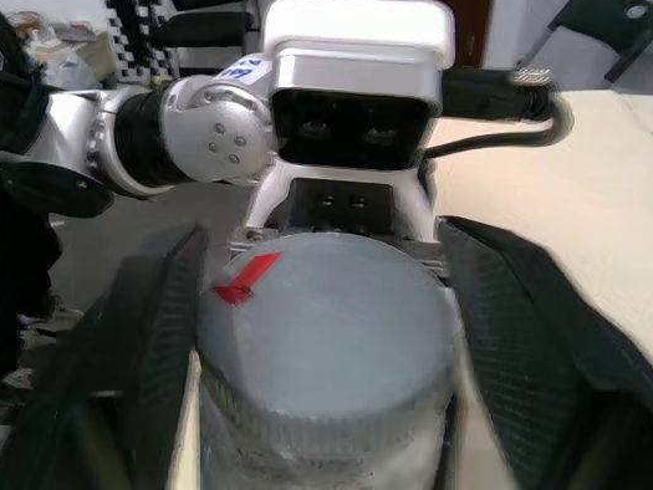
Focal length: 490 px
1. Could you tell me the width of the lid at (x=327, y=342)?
4.3 centimeters
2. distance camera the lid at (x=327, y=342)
8.1 centimeters
